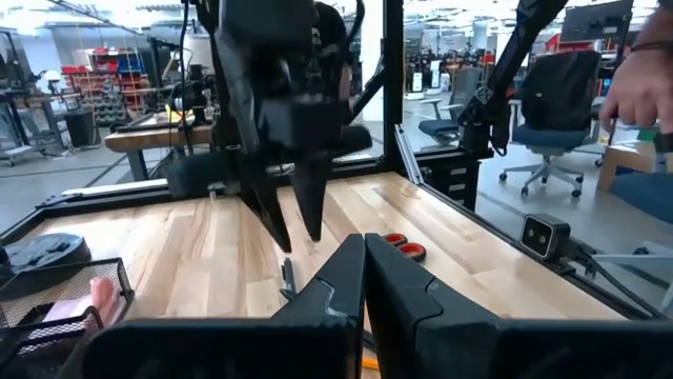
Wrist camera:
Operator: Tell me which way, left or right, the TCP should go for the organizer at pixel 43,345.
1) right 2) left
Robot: 2
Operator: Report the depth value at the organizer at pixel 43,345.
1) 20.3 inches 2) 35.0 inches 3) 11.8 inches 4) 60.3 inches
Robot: 3
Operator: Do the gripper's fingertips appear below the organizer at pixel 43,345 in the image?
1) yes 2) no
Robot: 2
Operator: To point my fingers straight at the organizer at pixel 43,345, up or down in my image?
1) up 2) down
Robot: 2
